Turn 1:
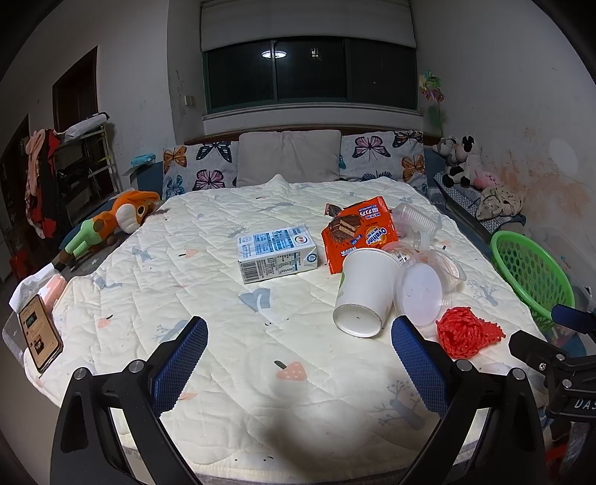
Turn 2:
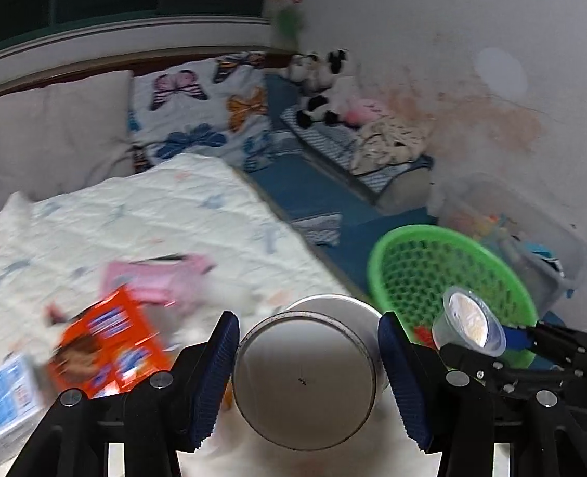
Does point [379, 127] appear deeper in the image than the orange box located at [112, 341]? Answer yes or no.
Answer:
Yes
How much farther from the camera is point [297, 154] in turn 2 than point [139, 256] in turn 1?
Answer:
102.9 centimeters
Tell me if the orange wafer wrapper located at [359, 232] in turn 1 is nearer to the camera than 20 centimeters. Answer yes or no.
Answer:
No
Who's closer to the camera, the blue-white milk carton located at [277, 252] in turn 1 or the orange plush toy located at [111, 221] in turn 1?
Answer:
The blue-white milk carton
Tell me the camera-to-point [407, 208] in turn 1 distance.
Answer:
34.1 centimeters
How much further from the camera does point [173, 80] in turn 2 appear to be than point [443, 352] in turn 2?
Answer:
78.5 centimeters
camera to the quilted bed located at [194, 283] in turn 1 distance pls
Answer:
31.9 centimeters
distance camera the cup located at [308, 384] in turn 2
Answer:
9.4 centimeters
